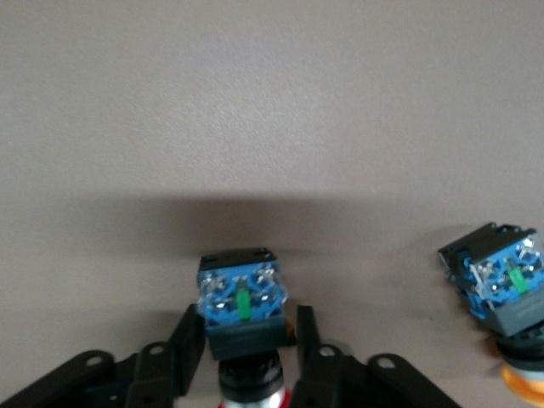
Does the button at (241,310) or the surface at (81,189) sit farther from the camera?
the surface at (81,189)
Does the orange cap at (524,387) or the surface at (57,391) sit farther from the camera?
the orange cap at (524,387)
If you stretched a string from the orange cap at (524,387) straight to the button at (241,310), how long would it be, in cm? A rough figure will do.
14 cm
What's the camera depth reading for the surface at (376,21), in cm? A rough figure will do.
16 cm
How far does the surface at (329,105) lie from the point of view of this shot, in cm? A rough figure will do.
16 cm
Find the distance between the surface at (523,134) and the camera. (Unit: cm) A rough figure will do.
16 cm
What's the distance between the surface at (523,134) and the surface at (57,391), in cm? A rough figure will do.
22 cm
